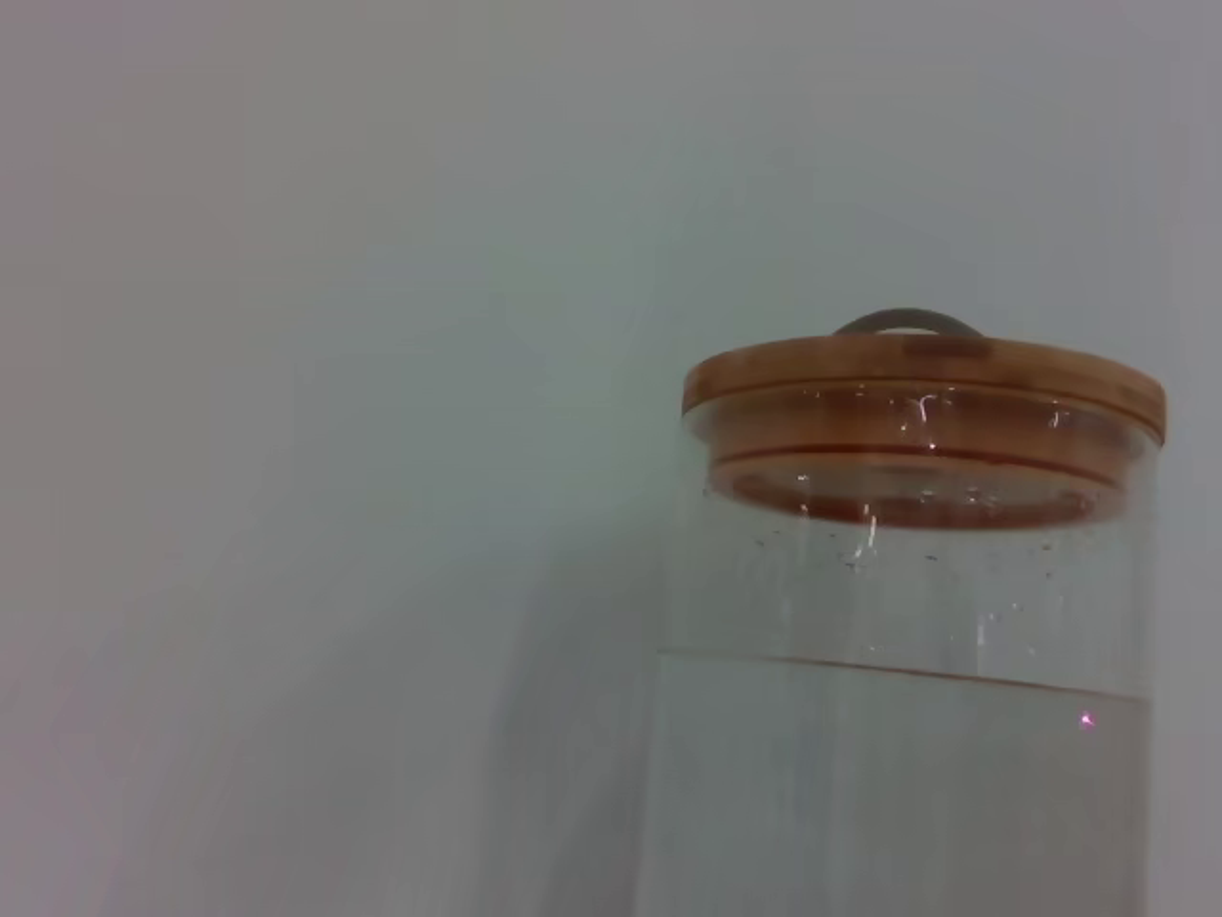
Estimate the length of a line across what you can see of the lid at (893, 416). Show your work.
True size ≈ 13.6 cm
Endpoints: (683, 408), (1164, 428)
Apparent size = √((1164 - 683)² + (428 - 408)²) = 481 px
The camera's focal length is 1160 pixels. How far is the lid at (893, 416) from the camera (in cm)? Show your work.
Distance = focal length × true size / apparent size = 1160 × 13.6 / 481 = 32.8 cm
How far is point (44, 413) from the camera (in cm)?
45.0
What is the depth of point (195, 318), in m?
0.46
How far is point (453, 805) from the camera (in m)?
0.44
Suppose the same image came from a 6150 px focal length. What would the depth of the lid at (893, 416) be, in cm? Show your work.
Distance = focal length × true size / apparent size = 6150 × 13.6 / 481 = 173.9 cm
